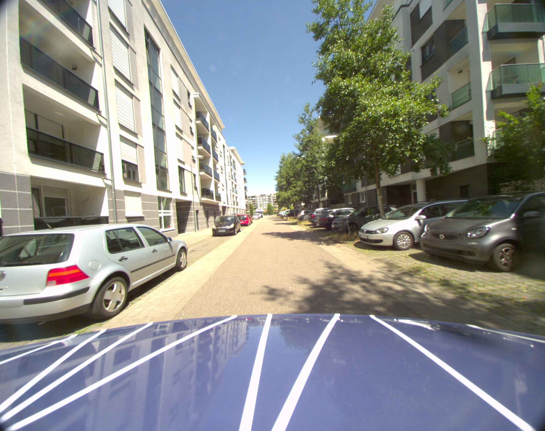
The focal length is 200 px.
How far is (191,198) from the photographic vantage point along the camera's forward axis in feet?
62.5

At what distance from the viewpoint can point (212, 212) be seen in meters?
25.3

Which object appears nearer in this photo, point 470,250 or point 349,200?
point 470,250

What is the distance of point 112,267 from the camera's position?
323 cm

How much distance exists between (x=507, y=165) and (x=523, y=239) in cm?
903

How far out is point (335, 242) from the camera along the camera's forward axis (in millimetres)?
9300

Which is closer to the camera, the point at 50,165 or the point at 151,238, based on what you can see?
the point at 151,238

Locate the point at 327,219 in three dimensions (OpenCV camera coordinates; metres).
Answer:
(3.71, 0.25, 13.65)

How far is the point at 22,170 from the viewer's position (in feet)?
19.4

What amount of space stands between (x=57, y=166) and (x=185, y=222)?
40.7 ft

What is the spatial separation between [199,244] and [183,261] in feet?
20.0

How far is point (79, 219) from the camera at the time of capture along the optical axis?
29.2 ft

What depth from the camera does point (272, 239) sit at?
39.4ft

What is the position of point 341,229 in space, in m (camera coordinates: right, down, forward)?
(3.82, 0.77, 11.10)

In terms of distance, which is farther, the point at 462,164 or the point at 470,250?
the point at 462,164

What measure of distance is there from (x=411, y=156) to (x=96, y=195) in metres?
13.1

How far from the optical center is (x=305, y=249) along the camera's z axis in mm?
8463

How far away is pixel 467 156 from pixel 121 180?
18133 millimetres

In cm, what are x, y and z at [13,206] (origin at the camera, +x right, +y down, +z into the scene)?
(-744, -26, 563)

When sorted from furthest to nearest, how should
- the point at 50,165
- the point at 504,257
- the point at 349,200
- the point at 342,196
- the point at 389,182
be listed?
the point at 342,196 → the point at 349,200 → the point at 389,182 → the point at 50,165 → the point at 504,257

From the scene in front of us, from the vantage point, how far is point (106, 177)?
9043 mm

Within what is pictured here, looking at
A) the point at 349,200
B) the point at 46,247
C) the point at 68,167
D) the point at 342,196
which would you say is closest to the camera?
the point at 46,247

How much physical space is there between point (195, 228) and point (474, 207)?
19.2 metres
